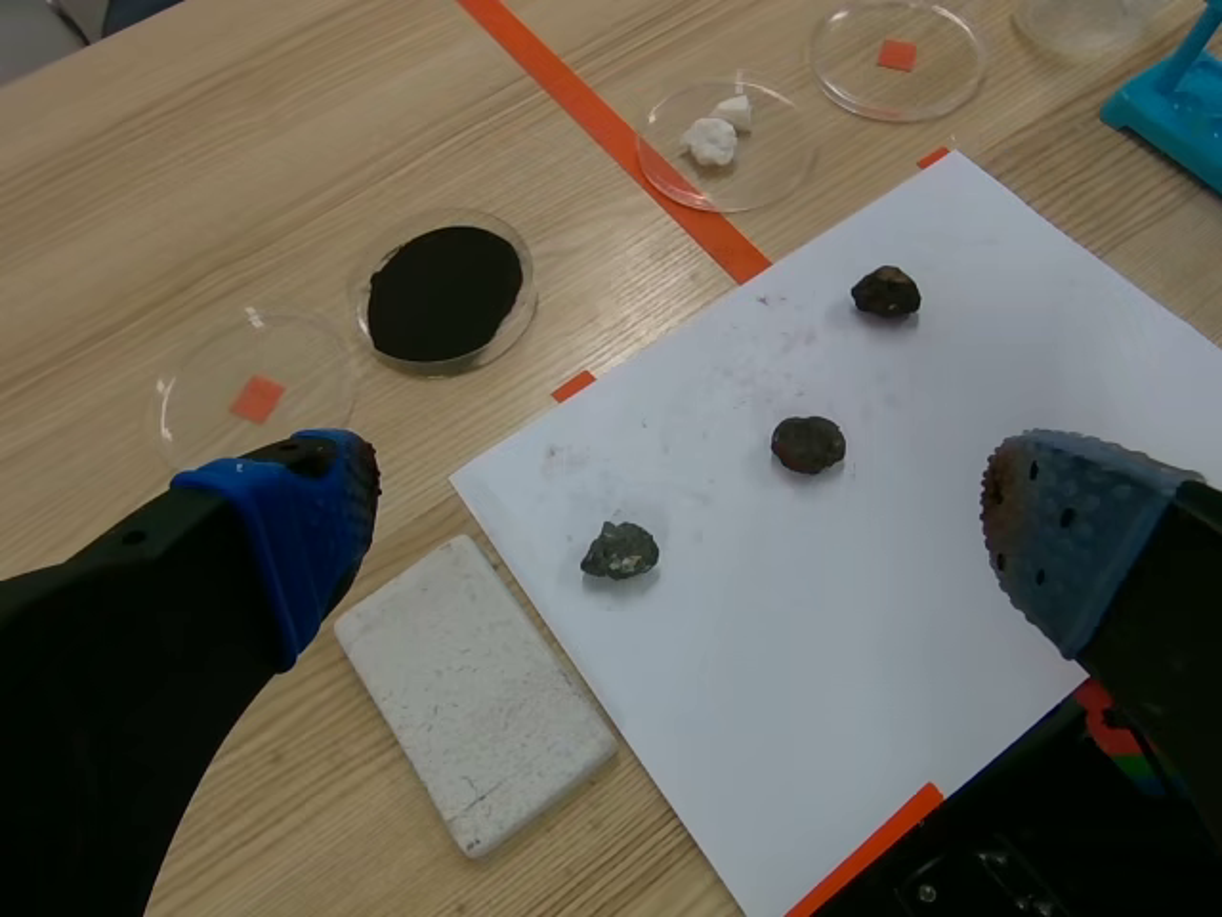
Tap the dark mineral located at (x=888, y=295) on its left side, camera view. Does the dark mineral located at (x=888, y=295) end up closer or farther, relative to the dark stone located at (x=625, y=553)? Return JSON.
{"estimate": "farther"}

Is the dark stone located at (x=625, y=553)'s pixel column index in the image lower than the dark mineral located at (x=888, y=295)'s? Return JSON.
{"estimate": "yes"}

